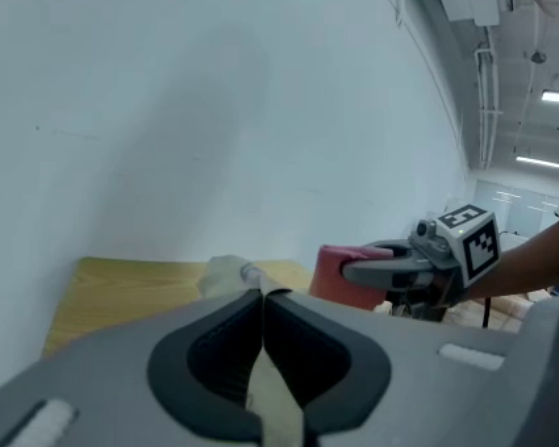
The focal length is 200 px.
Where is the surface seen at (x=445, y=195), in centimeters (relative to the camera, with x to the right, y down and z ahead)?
(211.2, -28.5, 215.2)

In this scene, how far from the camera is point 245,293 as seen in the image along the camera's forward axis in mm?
106

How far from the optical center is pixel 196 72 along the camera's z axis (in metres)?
0.328

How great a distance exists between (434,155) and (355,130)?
1346 millimetres

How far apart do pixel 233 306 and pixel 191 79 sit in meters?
0.446

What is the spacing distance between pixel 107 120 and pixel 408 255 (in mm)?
540

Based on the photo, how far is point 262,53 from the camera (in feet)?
1.291

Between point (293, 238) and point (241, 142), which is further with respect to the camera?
point (293, 238)

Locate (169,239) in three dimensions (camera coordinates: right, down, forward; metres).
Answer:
(-0.252, 0.044, 0.419)

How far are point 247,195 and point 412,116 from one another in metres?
1.181

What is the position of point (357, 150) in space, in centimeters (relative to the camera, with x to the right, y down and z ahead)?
(31.2, -28.1, 73.0)

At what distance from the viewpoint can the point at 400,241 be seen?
27.2 centimetres

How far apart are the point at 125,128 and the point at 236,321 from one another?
407mm

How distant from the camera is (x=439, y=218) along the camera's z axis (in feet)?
0.769

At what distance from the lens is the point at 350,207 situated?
2.651 ft

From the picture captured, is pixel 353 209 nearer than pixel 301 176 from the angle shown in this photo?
No

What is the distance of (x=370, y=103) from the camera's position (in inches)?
27.99

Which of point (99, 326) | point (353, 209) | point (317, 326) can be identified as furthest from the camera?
point (353, 209)

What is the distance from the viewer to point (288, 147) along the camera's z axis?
53.5 cm

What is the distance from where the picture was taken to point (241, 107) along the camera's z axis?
0.416 metres

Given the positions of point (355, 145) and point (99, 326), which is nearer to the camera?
point (99, 326)

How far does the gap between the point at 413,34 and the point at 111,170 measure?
179.4 cm

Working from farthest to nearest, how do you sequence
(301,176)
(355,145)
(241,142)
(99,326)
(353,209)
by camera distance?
(353,209), (355,145), (301,176), (241,142), (99,326)
